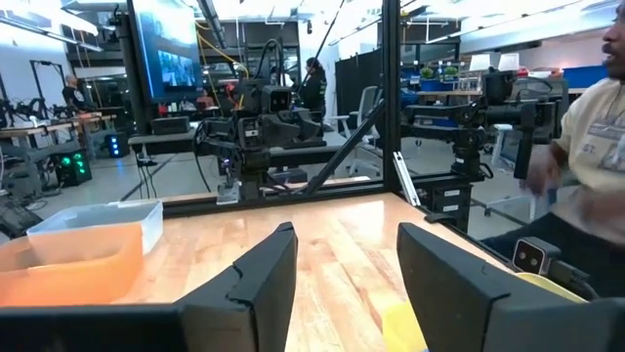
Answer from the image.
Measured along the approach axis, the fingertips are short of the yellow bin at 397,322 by 12.7cm.
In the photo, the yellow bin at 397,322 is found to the right of the gripper.
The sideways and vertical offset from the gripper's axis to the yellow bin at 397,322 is 6.4cm right and 16.3cm down.
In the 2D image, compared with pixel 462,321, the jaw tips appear higher.
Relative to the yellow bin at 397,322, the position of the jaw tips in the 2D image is higher.
